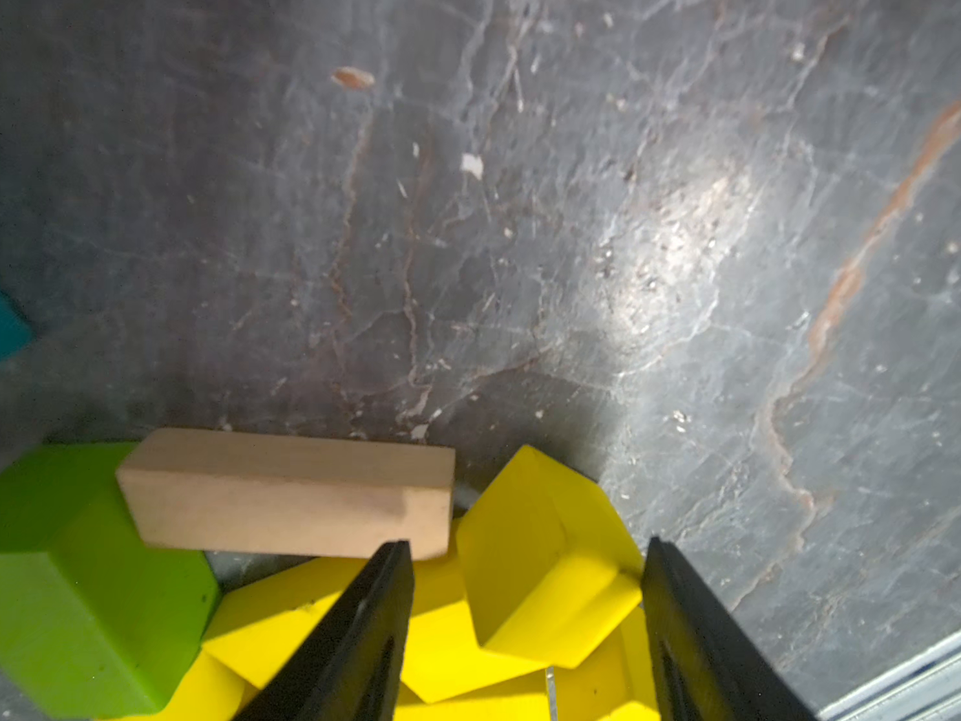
the tilted yellow block at (541,553) range from camera (millimetres): 89
length (the tan block at (287,490)) (millimetres): 73
the tan block at (287,490) → the table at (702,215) length (millimetres): 106
